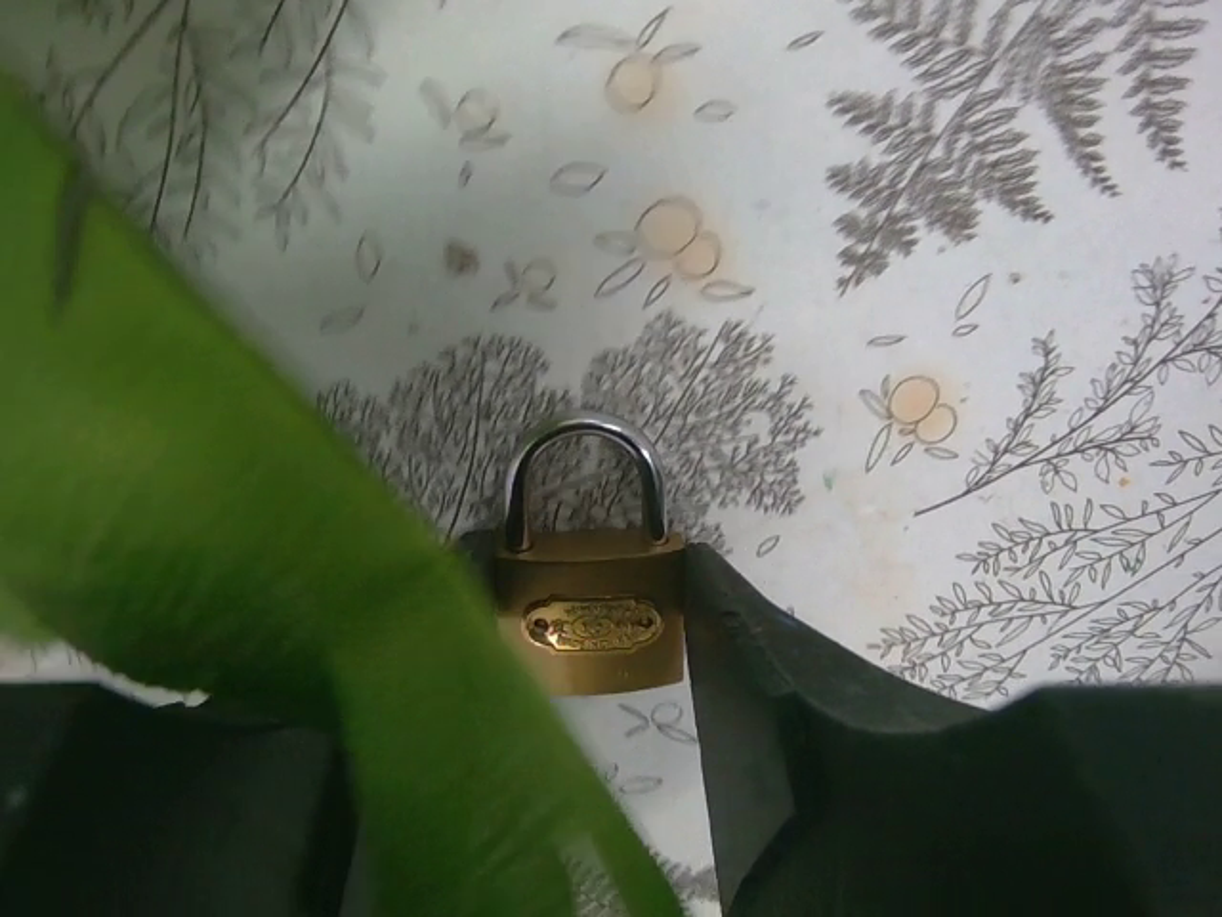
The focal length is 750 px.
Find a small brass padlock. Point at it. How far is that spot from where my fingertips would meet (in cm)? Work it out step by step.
Where the fingertips would meet: at (589, 556), depth ≈ 14.9 cm
Small brass padlock: at (592, 600), depth ≈ 13.9 cm
Forward = object depth - fingertip depth = 13.9 - 14.9 = -1.0 cm
Right of the fingertips ≈ 0.1 cm
Down from the fingertips ≈ 0.7 cm
Straight-line distance = sqrt(forward^2 + right^2 + down^2) = sqrt((-1.0)^2 + 0.1^2 + 0.7^2) = 1.2 cm
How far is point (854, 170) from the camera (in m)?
0.132
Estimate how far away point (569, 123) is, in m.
0.125
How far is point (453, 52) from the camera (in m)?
0.120
